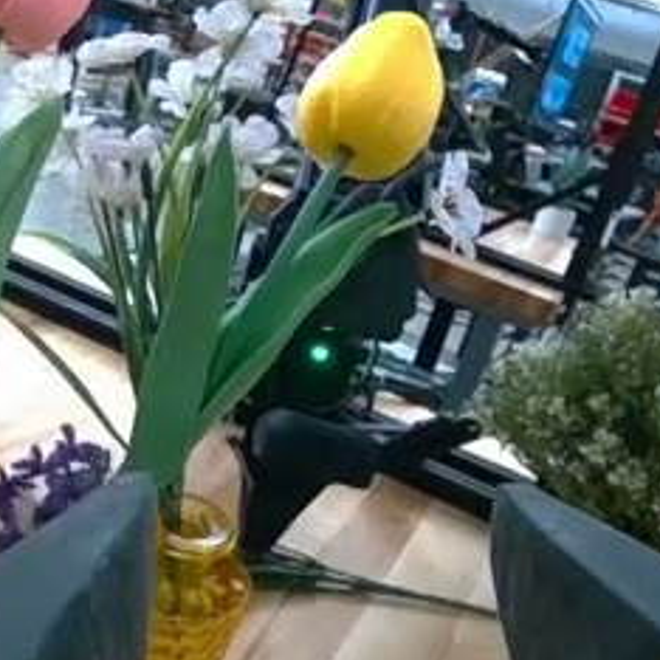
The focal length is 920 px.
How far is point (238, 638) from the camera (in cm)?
49.4
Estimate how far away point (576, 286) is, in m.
1.73
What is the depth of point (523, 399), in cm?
55.9
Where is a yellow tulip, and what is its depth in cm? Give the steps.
Pixel: (368, 94)
Edge pixels: (320, 160), (433, 47)
Size in the image = √((433 − 320)² + (160 − 47)²) = 160 px
Real size ≈ 3.9 cm
Depth = focal length × real size / size in the image = 920 × 3.9 / 160 = 22.4 cm
